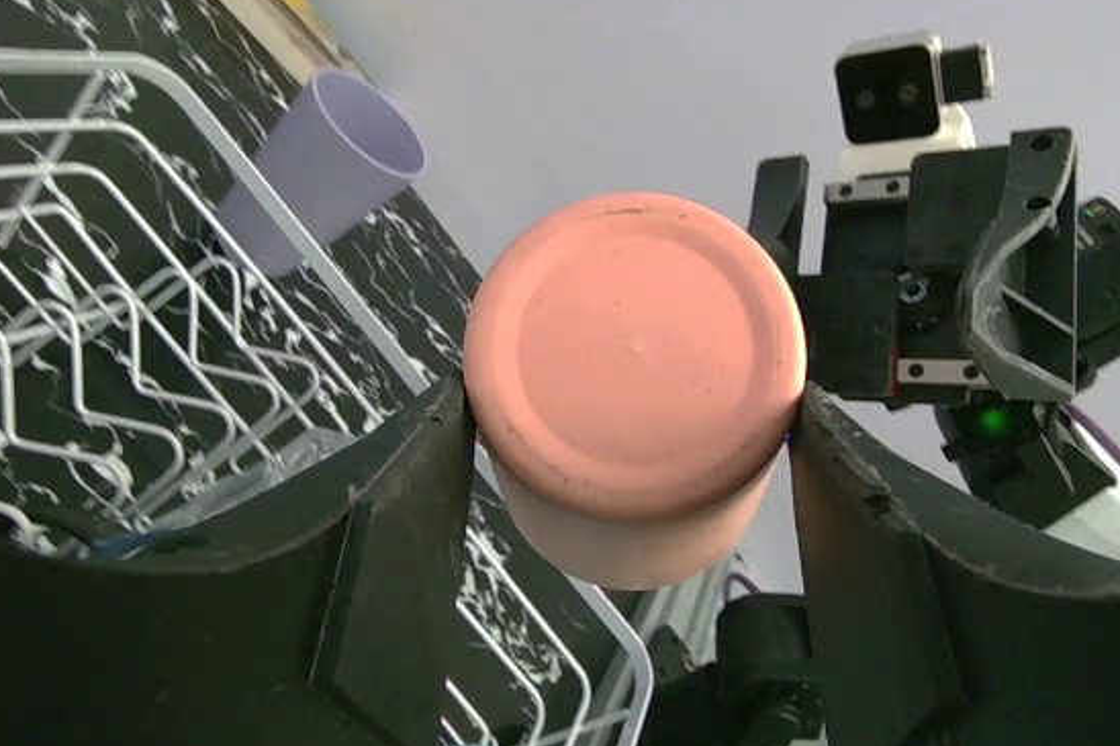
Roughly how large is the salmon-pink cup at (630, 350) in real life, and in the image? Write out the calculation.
Physical span ~ 7.4 cm
Opposite edges: (576, 203), (710, 565)
Apparent span = sqrt((710 - 576)**2 + (565 - 203)**2) = 386 px
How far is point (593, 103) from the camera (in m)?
0.795
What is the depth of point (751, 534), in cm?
85.7
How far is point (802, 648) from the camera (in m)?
0.497
